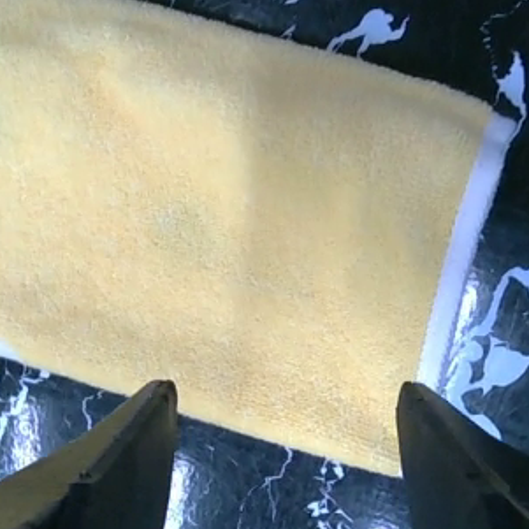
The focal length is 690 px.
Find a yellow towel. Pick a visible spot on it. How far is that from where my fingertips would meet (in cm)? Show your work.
Where the fingertips would meet: at (285, 399), depth ≈ 14.9 cm
Yellow towel: at (104, 188), depth ≈ 21.5 cm
Forward = object depth - fingertip depth = 21.5 - 14.9 = 6.6 cm
Right of the fingertips ≈ -5.7 cm
Down from the fingertips ≈ -5.7 cm
Straight-line distance = sqrt(forward^2 + right^2 + down^2) = sqrt(6.6^2 + (-5.7)^2 + (-5.7)^2) = 10.4 cm
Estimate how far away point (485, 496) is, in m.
0.086
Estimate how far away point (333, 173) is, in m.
0.200
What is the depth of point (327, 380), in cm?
21.5
